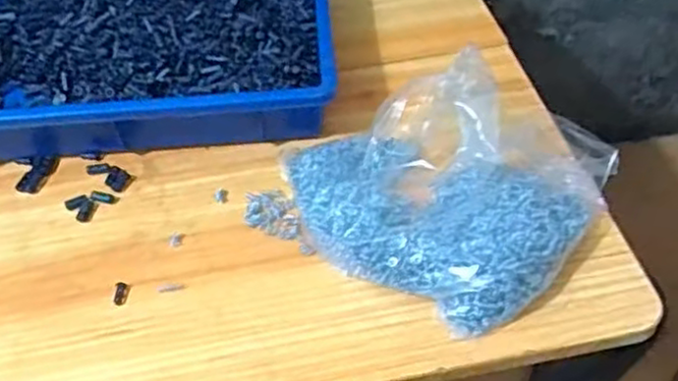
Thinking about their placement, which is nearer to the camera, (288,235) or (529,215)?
(529,215)

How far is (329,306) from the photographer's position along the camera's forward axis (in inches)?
19.31

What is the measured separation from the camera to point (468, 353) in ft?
1.520

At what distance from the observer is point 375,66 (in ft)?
2.222

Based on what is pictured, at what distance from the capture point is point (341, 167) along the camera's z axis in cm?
54.2

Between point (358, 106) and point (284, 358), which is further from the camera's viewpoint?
point (358, 106)

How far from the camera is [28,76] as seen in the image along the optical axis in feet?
2.191

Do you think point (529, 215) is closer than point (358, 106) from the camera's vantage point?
Yes

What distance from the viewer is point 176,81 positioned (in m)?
0.608

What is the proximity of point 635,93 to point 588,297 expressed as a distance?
2.812 feet

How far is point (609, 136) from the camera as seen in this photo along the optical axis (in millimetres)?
1287

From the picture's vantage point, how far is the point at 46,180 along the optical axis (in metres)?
0.593

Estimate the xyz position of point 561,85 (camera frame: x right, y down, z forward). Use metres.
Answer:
(0.370, -0.174, 1.168)

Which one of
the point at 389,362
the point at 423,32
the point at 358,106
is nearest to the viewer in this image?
the point at 389,362

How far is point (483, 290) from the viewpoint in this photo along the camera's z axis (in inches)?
18.35

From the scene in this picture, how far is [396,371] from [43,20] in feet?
1.604

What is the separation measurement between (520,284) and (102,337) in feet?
0.943

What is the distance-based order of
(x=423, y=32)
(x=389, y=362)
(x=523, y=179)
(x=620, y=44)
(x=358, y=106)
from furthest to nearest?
(x=620, y=44) → (x=423, y=32) → (x=358, y=106) → (x=523, y=179) → (x=389, y=362)

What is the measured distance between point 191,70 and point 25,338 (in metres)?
0.260

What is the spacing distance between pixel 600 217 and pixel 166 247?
33.0cm

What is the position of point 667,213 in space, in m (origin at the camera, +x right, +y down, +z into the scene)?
(0.491, 0.035, 1.049)

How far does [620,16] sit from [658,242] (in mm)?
357

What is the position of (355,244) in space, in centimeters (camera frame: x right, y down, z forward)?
(1.1, 3.8, 49.2)
